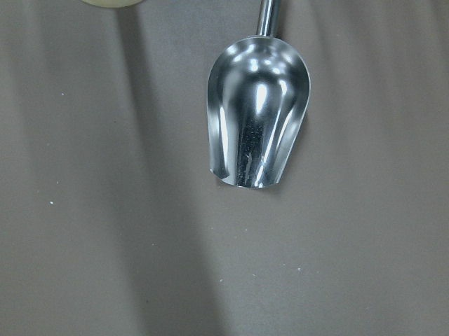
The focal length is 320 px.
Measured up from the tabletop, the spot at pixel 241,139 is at 1.9 cm.
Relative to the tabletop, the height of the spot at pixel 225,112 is 2.6 cm.
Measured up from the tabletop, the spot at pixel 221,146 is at 2.0 cm.
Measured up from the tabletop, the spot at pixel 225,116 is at 2.5 cm.
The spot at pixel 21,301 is 0.0 cm above the tabletop.
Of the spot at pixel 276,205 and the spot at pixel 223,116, the spot at pixel 276,205 is lower.
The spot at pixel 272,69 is 3.1 cm above the tabletop.
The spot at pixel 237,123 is 2.2 cm above the tabletop.
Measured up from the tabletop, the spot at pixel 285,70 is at 3.4 cm.
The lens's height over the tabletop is 34.4 cm.
